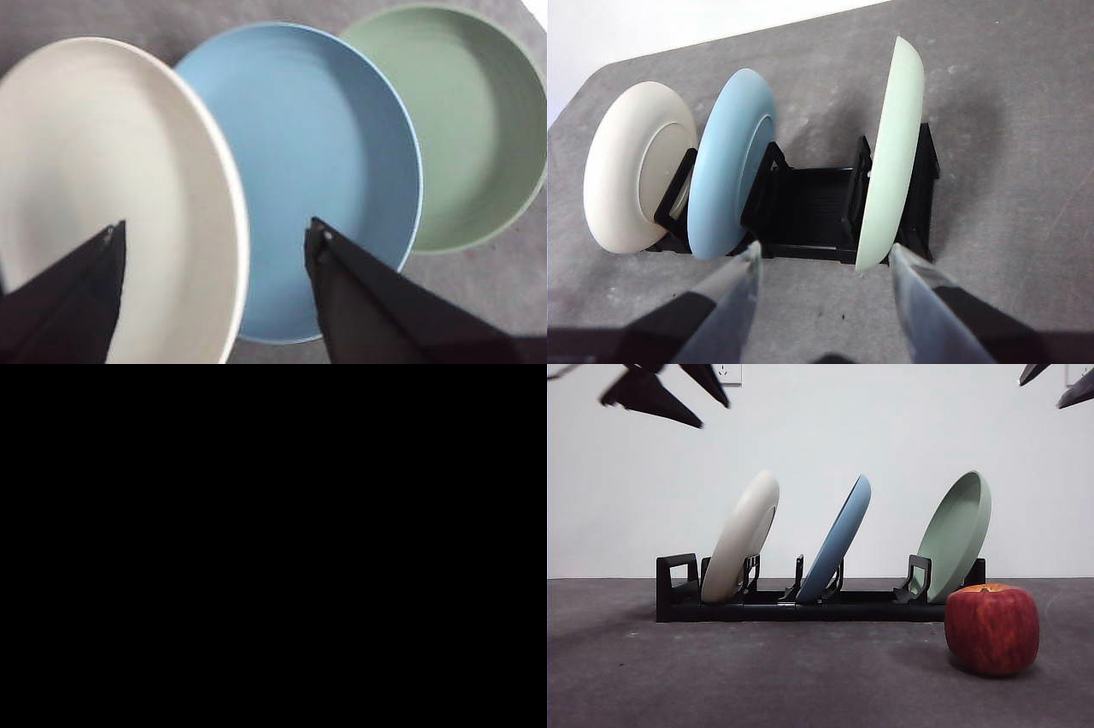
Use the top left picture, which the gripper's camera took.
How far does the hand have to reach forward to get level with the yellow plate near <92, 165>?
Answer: Ignoring sideways offset, the yellow plate near <92, 165> is ahead of the fingertips along the approach axis by 155 mm.
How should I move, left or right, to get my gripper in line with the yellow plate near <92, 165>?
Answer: For alignment with the yellow plate near <92, 165>, the direction of travel is left.
